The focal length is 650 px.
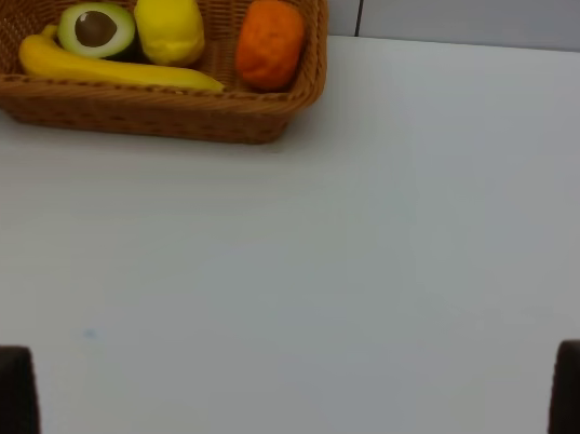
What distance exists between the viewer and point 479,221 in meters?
0.513

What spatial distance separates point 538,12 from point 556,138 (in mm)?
148

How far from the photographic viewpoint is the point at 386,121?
1.938 ft

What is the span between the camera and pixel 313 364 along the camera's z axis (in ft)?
1.374

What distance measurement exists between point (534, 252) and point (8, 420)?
1.476 ft

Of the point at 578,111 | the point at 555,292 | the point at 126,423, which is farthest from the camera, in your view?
the point at 578,111

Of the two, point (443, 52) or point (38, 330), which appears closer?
point (38, 330)

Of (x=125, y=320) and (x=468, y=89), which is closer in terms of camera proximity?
(x=125, y=320)

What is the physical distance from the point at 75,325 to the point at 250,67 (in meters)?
0.256

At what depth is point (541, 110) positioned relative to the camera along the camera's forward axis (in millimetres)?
614

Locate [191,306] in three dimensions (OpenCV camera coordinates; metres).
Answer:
(-0.067, 0.061, 0.443)

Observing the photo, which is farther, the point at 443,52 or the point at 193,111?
the point at 443,52

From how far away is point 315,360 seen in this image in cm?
42.1

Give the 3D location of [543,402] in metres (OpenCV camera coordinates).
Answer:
(0.157, 0.114, 0.411)

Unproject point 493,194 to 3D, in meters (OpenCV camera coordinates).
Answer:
(0.165, -0.018, 0.534)

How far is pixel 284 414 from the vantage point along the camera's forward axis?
1.296ft

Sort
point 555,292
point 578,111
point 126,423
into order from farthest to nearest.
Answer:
point 578,111 > point 555,292 > point 126,423

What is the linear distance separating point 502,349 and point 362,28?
37.3 cm

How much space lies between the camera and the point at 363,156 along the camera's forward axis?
55.7cm

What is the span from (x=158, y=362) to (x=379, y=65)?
381mm

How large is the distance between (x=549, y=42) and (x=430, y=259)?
32.8 cm

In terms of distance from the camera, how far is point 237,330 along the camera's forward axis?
0.432 meters

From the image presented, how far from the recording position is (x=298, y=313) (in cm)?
44.4
